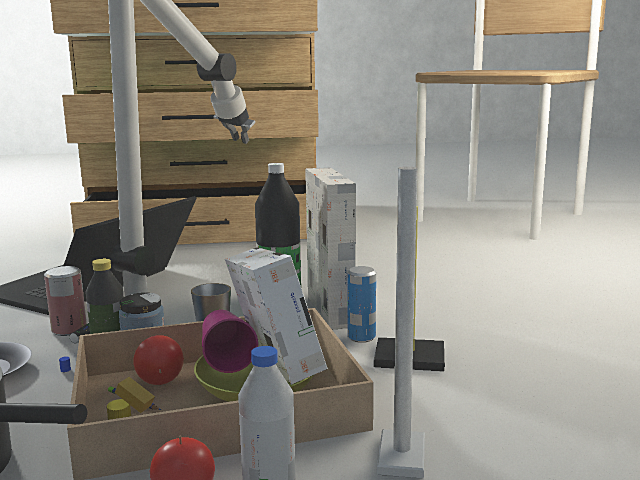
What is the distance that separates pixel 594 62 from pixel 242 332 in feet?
5.080

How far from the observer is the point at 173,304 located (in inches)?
57.04

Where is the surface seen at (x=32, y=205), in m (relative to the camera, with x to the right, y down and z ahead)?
(-1.051, -0.126, 2.460)

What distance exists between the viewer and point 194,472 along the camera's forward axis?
774 mm

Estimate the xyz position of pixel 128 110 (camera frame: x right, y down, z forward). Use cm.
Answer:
(-35.5, -24.0, 124.8)

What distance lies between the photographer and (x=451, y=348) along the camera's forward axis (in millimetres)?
1213

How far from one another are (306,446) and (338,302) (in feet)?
1.355

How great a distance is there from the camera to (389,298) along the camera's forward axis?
146.7cm

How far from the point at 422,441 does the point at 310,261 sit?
59.7 cm

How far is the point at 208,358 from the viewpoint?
3.346 ft

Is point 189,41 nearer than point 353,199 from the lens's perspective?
No

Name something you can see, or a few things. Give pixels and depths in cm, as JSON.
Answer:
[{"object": "block", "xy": [134, 394], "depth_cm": 96.8}, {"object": "box", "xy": [277, 310], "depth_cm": 92.4}]

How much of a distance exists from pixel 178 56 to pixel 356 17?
2101 millimetres

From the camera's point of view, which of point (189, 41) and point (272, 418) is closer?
point (272, 418)

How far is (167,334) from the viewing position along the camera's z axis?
1.139 metres

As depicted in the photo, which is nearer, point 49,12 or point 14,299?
point 14,299

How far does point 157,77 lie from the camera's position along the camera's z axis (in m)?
1.971

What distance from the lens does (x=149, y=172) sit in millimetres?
1972
